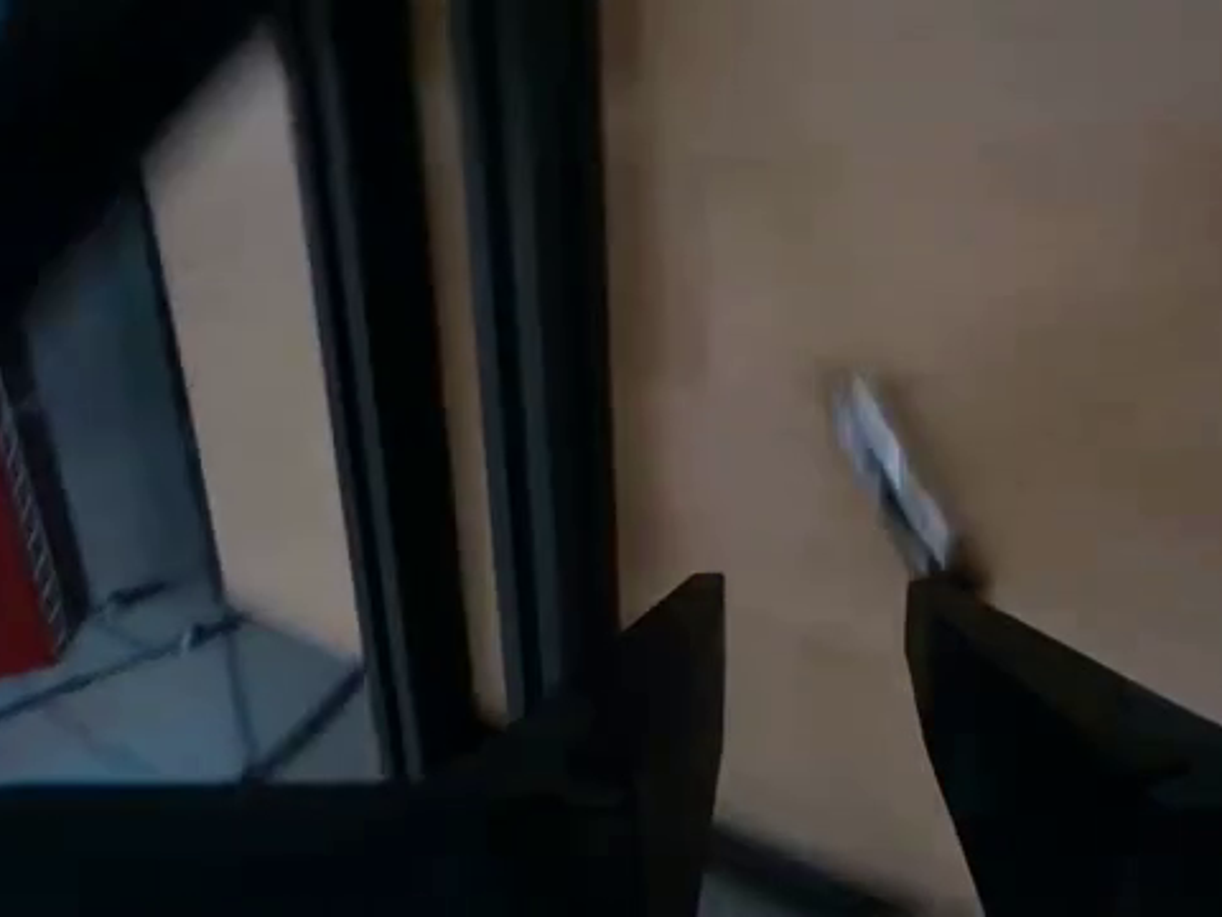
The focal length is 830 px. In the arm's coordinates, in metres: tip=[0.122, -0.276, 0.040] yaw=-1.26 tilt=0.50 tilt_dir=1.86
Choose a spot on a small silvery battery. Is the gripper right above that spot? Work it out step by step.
Small silvery battery: at (897, 485)
Going straight down, the gripper lands at: (925, 487)
Offset right in the image ≈ -0.005 m
Offset up in the image ≈ 0.000 m
Image right, in the arm's axes = (cos(yaw), sin(yaw)) = (cos(-1.26), sin(-1.26)) = (0.306, -0.952)
Image up, in the arm's axes = (-sin(yaw), cos(yaw)) = (0.952, 0.306)
Move = offset right * image right + offset up * image up = -0.005 * (0.306, -0.952) + 0.000 * (0.952, 0.306) = (-0.002, 0.005) m
Target = tip + move = (0.122, -0.276) + (-0.002, 0.005) = (0.120, -0.271) m
Distance to move = sqrt((-0.002)^2 + 0.005^2) = 0.005 m
Lined up (within 0.02 m)? 0.005 < 0.02, so yes
